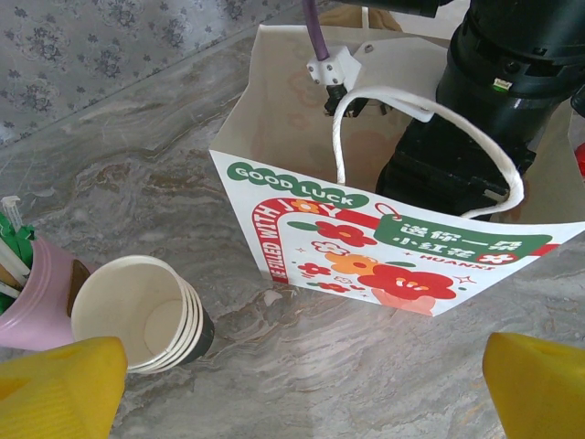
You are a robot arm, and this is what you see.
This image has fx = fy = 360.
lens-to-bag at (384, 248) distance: 261 mm
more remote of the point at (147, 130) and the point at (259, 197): the point at (147, 130)
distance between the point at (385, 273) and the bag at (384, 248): 59 mm
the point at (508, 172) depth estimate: 169 mm
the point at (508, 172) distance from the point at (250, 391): 343 mm
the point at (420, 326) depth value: 417 mm
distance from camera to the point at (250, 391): 393 mm
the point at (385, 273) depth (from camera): 313 mm
